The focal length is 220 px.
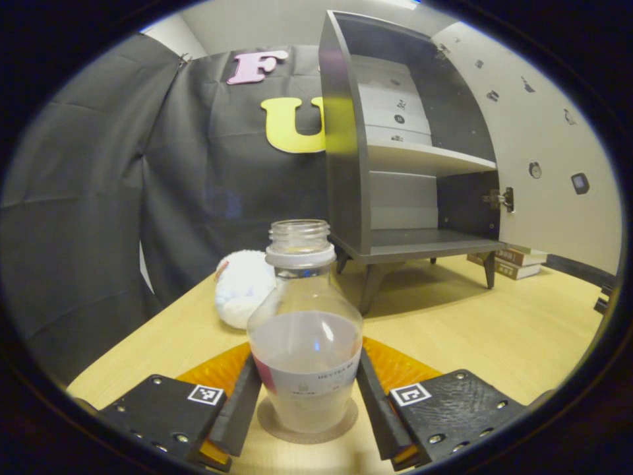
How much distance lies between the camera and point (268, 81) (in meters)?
0.71

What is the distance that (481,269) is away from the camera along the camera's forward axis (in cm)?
56.3

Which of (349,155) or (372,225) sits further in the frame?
(372,225)

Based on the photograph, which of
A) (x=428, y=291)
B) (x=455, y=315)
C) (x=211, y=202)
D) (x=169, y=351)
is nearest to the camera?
(x=169, y=351)

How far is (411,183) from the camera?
61.8 centimetres

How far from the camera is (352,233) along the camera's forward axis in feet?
1.29

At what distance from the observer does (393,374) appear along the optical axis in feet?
0.27

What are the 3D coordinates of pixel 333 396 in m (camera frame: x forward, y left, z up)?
(0.089, -0.011, -0.105)

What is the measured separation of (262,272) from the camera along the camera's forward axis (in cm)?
36.8

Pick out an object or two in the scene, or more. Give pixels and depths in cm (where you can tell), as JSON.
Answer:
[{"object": "round brown coaster", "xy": [308, 437]}, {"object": "cabinet", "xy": [409, 152], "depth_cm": 34.8}, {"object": "bottle", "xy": [305, 343], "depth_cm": 8.7}, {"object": "desk", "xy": [481, 330]}]

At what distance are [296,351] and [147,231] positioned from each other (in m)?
0.93

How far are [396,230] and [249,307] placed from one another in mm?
474

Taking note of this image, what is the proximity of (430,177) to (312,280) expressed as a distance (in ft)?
2.29

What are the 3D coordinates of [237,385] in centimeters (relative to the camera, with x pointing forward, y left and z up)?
(7.6, 3.9, -8.5)

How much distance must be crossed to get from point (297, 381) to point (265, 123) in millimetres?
908

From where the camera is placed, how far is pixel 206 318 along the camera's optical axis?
355 mm

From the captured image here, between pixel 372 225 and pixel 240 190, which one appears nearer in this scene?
pixel 372 225

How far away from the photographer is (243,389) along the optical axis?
2.93 inches
